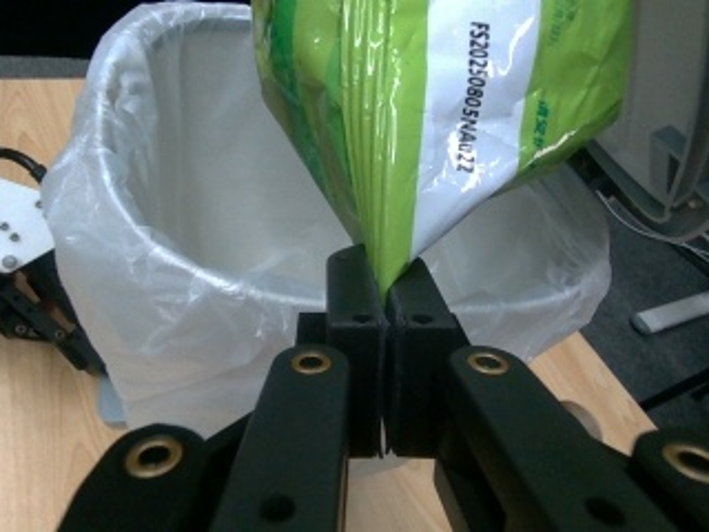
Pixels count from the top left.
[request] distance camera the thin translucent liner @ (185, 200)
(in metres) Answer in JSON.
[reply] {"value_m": 0.295}
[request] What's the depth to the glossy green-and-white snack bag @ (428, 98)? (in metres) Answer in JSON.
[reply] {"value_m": 0.091}
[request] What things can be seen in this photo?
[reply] A black gripper, a shiny packet, a bin with a plastic liner, a wooden table and some equipment around it are in view.
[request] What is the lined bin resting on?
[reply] On the wooden table
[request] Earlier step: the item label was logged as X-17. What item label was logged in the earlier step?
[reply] The item label logged earlier was X-17.
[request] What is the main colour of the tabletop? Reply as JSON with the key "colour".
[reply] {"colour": "light brown"}
